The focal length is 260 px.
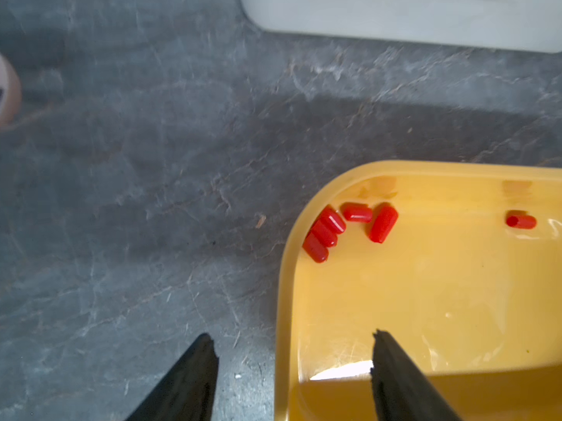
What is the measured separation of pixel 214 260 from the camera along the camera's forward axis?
0.538 feet

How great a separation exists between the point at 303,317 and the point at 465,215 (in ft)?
0.429

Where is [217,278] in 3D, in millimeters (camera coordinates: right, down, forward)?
(-39, 40, 164)

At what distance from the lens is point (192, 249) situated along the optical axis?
0.534 feet

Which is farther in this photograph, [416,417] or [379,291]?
[379,291]

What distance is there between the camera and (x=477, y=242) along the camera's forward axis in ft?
0.586

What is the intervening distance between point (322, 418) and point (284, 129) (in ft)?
0.565

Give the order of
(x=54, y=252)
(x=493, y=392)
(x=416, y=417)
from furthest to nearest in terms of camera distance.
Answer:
1. (x=493, y=392)
2. (x=54, y=252)
3. (x=416, y=417)

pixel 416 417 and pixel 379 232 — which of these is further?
pixel 379 232

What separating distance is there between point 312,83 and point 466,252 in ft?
0.500

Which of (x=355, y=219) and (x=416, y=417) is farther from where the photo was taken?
(x=355, y=219)

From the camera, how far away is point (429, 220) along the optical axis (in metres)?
0.175

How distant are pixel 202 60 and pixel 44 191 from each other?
0.390ft

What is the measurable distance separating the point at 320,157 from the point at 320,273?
7.2 cm

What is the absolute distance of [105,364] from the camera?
0.512 feet

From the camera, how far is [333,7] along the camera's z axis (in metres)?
0.143

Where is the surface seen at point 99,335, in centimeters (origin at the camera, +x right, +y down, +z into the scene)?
(-10.6, 6.8, 15.6)

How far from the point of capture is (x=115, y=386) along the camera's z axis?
0.156 meters

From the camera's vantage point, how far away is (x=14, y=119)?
0.505ft

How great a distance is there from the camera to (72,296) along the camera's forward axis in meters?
0.155

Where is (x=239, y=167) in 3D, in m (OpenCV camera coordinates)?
(-0.026, -0.026, 0.167)

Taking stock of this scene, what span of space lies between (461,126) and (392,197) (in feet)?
0.278

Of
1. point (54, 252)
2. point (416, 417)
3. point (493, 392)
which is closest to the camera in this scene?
point (416, 417)
